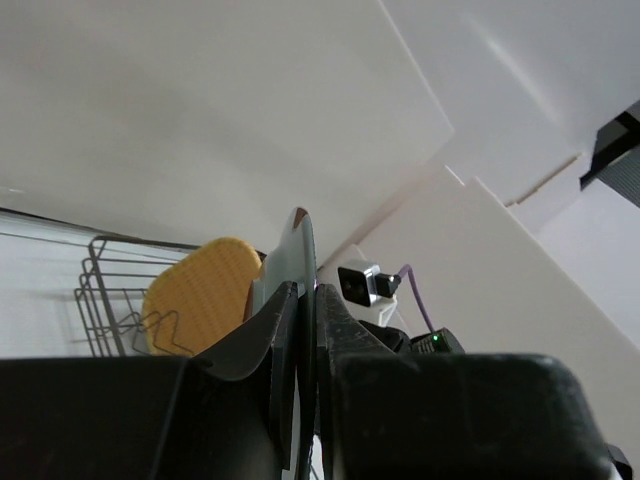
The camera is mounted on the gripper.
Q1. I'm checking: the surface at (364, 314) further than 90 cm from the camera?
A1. No.

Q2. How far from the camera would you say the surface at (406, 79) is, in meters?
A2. 0.725 m.

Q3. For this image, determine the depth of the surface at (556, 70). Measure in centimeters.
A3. 99.3 cm.

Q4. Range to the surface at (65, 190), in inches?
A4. 22.3 in.

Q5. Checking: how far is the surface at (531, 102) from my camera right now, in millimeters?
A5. 1051 mm.

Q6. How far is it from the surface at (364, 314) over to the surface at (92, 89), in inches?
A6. 16.6 in.

